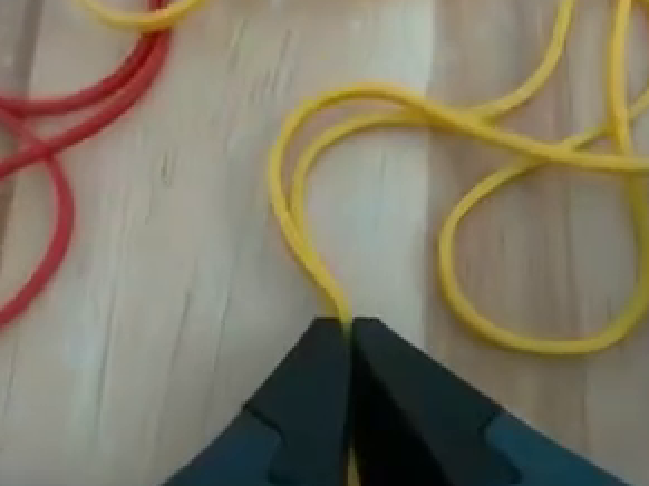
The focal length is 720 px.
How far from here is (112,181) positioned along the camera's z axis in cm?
11.6

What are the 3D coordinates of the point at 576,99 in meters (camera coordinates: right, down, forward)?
(0.042, -0.024, 0.122)

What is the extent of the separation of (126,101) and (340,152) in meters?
0.037

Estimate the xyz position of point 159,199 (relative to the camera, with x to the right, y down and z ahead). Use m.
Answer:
(-0.027, -0.007, 0.116)

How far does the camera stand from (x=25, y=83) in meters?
0.119

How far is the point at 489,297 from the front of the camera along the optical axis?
0.114m

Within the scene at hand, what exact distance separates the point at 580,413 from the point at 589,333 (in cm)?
1.2

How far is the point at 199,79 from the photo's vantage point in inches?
4.74

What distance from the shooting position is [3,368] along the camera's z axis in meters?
0.109

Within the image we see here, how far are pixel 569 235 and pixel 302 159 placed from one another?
0.044 m

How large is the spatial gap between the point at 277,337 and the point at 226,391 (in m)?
0.011

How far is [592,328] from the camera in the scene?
0.114 metres

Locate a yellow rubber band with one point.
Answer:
[505,117]

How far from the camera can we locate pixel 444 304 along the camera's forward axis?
0.374 ft

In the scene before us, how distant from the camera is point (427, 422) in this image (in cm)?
7.2

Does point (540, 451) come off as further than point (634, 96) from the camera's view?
No

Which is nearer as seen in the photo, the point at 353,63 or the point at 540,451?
the point at 540,451
